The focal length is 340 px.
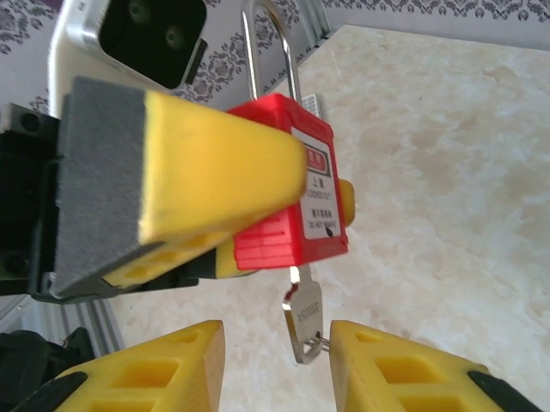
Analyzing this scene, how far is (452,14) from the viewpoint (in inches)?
20.74

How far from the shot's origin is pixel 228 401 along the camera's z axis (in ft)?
1.230

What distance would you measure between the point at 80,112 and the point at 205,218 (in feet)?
0.148

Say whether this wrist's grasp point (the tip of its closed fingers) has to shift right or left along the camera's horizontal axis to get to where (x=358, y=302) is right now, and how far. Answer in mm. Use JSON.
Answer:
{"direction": "right", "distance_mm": 92}

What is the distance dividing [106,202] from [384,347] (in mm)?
71

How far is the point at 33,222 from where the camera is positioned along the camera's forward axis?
0.335ft

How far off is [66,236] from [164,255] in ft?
0.080

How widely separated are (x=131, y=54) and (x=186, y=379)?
0.122m

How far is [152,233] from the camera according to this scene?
0.070 meters

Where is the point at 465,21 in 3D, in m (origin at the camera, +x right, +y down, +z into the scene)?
(0.296, -0.292, 0.520)

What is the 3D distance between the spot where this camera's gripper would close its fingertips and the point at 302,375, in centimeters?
30.0

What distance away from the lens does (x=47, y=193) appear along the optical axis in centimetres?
10.1

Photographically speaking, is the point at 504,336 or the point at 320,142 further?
the point at 504,336

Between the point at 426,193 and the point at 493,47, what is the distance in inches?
10.90

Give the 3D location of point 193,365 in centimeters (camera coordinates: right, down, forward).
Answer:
(-1.6, 3.1, 6.7)

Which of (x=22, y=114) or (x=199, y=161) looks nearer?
(x=199, y=161)

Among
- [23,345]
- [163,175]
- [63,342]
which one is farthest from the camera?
[63,342]

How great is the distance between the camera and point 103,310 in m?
0.547

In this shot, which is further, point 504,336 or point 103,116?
point 504,336

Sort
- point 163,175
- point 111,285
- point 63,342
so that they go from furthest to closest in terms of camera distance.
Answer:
point 63,342 > point 111,285 > point 163,175

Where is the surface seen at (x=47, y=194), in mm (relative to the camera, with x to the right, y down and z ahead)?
(-69, -5, 101)

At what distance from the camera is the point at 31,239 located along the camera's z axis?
10.3cm

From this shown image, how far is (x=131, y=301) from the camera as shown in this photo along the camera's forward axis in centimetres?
52.9

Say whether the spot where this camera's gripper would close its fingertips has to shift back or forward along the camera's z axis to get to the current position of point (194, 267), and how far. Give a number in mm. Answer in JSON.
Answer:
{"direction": "forward", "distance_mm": 50}

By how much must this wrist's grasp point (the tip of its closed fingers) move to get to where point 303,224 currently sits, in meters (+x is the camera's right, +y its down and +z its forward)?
(0.007, -0.032, -0.007)

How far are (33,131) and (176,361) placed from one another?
0.088 m

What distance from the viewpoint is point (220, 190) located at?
0.074m
